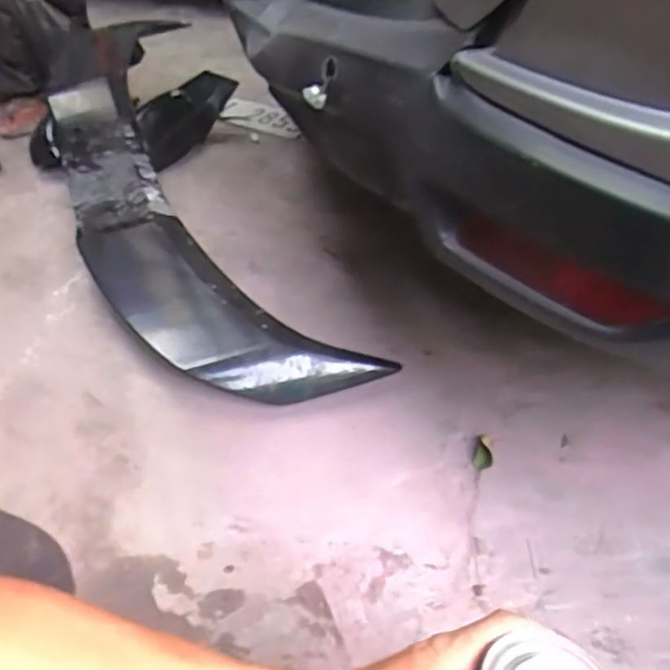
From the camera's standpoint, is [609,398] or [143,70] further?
[143,70]

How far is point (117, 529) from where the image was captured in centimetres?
77.7

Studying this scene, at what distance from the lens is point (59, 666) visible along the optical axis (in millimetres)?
312

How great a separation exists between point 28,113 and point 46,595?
62.28 inches

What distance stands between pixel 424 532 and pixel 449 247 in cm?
37.7

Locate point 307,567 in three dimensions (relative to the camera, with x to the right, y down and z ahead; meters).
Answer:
(-0.031, 0.268, 0.754)

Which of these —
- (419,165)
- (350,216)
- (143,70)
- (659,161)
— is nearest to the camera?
(659,161)

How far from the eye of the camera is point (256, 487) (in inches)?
32.88

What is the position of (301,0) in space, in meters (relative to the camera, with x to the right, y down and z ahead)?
(-0.039, -0.390, 0.764)

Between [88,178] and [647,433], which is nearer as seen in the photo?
[647,433]

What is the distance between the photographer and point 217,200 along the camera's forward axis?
1.371 m

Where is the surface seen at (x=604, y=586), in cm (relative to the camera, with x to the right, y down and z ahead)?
(29.5, 27.5, 71.8)

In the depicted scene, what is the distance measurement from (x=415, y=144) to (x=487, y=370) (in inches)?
18.90

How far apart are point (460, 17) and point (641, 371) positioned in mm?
636

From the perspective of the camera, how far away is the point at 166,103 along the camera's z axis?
4.782 feet

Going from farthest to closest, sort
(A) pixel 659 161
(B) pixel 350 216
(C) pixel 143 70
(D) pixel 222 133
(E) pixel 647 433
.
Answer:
(C) pixel 143 70, (D) pixel 222 133, (B) pixel 350 216, (E) pixel 647 433, (A) pixel 659 161

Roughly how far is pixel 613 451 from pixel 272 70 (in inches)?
25.40

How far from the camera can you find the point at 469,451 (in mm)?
871

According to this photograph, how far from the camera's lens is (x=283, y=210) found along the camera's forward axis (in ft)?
4.542

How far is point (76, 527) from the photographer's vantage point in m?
0.803

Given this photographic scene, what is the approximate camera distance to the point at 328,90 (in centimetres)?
64.5

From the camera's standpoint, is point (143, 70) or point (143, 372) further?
point (143, 70)

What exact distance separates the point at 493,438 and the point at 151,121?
1.059m
